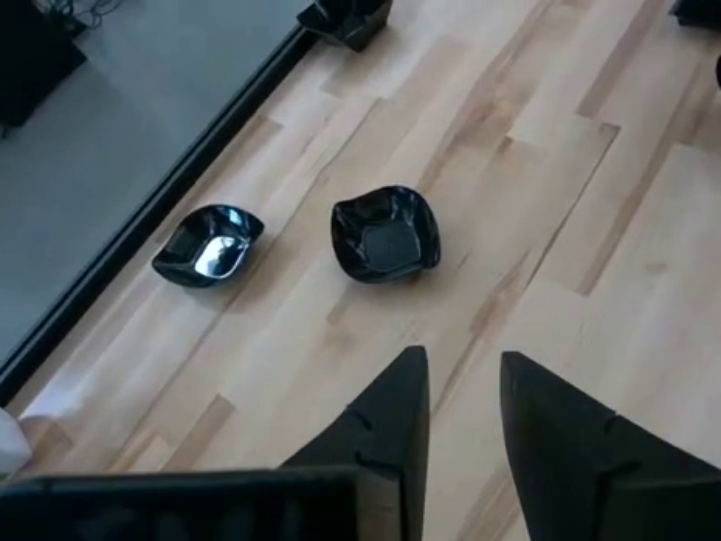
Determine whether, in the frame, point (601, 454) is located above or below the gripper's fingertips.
below
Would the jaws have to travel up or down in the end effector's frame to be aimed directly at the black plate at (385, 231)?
down
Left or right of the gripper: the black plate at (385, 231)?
left
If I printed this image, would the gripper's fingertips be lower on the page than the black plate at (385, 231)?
yes
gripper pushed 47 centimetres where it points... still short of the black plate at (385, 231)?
no
